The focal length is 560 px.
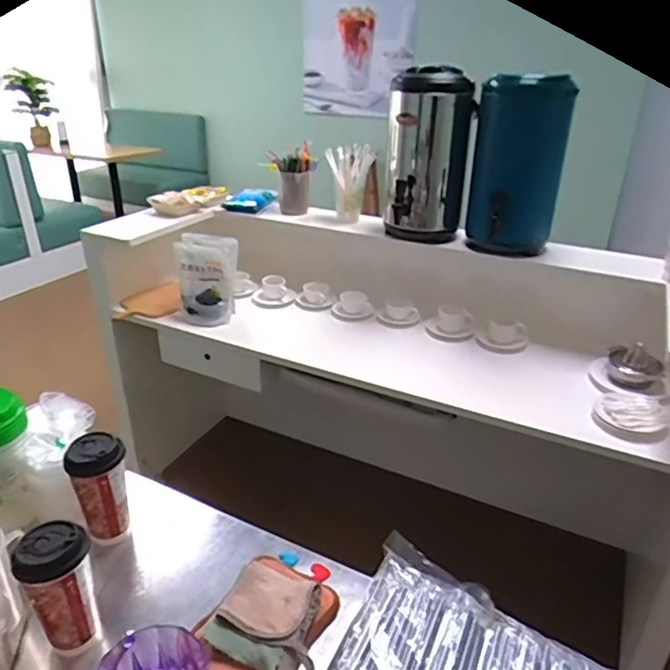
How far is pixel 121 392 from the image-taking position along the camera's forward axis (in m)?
2.028

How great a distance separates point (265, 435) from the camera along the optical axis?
2.624 m

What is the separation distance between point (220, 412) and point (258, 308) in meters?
0.683

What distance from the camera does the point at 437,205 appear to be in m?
1.789

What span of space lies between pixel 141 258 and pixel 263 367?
0.616 metres

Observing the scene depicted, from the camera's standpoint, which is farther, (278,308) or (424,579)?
(278,308)

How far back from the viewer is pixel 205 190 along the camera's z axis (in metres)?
2.103

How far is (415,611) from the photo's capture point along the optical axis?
2.506 feet

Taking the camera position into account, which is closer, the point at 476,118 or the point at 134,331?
the point at 476,118

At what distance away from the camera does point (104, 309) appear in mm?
1906

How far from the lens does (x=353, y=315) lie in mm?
1898

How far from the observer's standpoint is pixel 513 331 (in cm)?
165.4

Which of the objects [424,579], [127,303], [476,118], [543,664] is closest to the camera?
[543,664]

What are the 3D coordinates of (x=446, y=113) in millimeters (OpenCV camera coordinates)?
(327, -650, 1659)

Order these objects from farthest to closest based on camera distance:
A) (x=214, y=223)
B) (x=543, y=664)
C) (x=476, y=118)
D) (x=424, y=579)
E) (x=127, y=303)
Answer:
(x=214, y=223) → (x=127, y=303) → (x=476, y=118) → (x=424, y=579) → (x=543, y=664)

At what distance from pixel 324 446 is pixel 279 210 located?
100.6 cm

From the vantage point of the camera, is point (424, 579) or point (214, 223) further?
point (214, 223)

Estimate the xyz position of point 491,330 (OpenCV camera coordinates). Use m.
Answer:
(0.472, -0.015, 1.697)

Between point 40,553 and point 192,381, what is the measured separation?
5.138 ft

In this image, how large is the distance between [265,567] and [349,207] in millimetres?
1342

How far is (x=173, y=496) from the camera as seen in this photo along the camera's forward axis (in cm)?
100.8

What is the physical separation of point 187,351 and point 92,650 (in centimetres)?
105.7

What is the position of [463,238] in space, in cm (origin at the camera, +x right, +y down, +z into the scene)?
(40.1, -30.0, 175.9)
